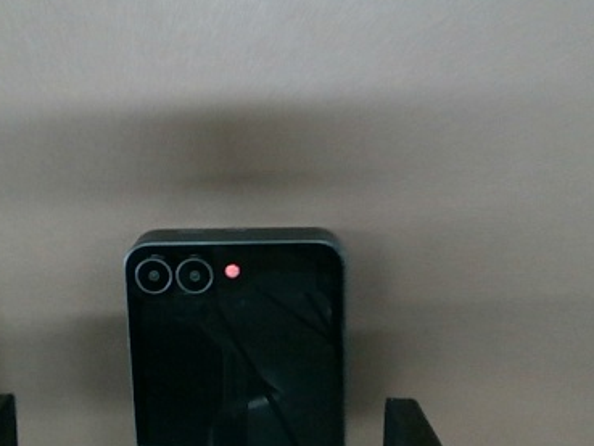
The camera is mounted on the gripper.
Need the closer of pixel x=495, y=421 and pixel x=189, y=131 to the camera. Tell me briefly. -> Pixel x=189, y=131, by the look of it.
Need the closer of pixel x=375, y=424 and pixel x=343, y=277 to the camera. Tell me briefly. -> Pixel x=343, y=277, by the look of it.
Find the real distance, not the image one, between pixel x=261, y=227 and pixel x=189, y=131. No need to be exact. Tell me briefly. -> About 4 centimetres.
Guess how far pixel x=36, y=417 is from the lens. No need to be exact. Tell me briefly. -> Maybe 22 centimetres.
depth from camera for pixel x=213, y=111
No need to be exact. Tell me briefly. -> That's 20 centimetres.
In this picture, how far from the camera is pixel x=261, y=227? No need to be exact. Tell me briefly. -> The depth is 21 centimetres.
